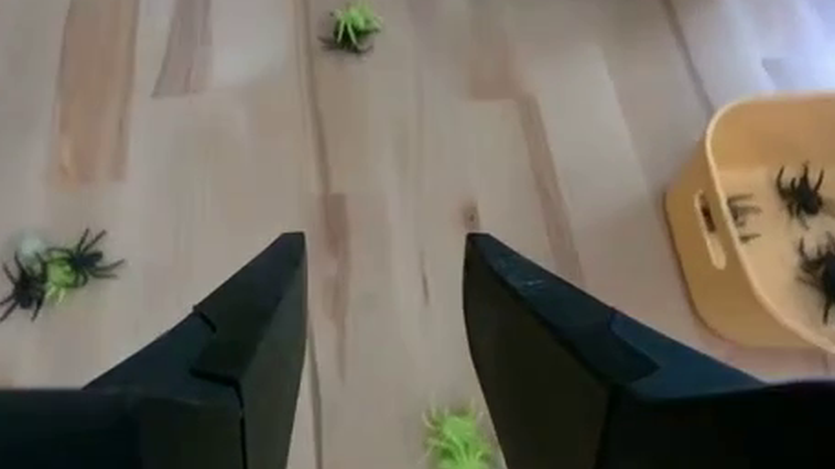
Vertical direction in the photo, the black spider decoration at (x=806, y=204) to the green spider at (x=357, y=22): up.
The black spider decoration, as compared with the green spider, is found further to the right in the image.
